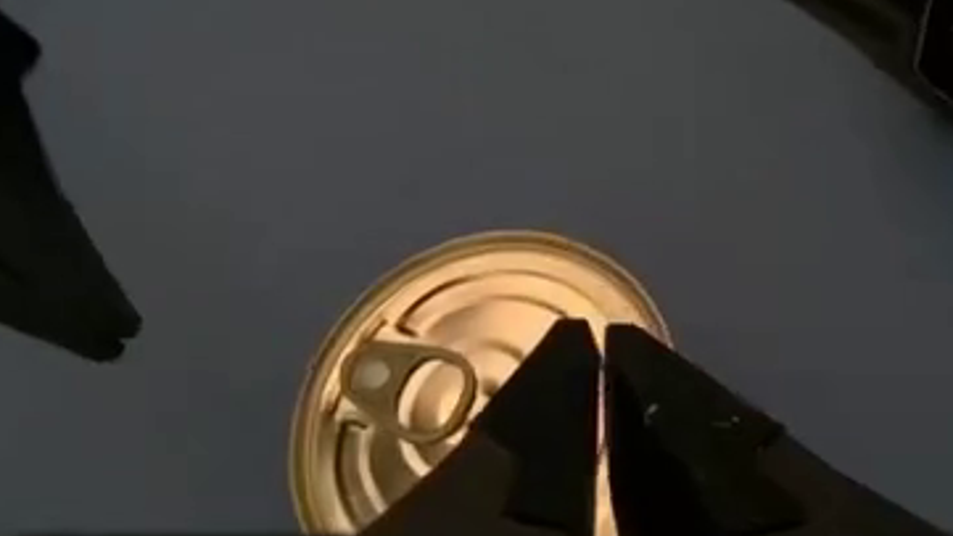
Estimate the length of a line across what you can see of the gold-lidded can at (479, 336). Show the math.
Physical size ≈ 8.2 cm
Opposite edges: (290, 451), (608, 258)
Size in pixels = √((608 − 290)² + (451 − 258)²) = 372 px
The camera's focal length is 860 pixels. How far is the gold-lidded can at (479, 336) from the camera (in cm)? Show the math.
Distance from the camera = focal length × physical size / size in pixels = 860 × 8.2 / 372 = 19.0 cm
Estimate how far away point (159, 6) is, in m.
0.376
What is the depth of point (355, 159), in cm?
29.0
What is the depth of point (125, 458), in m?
0.252
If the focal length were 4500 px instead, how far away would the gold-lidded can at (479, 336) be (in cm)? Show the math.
Distance from the camera = focal length × physical size / size in pixels = 4500 × 8.2 / 372 = 99.2 cm
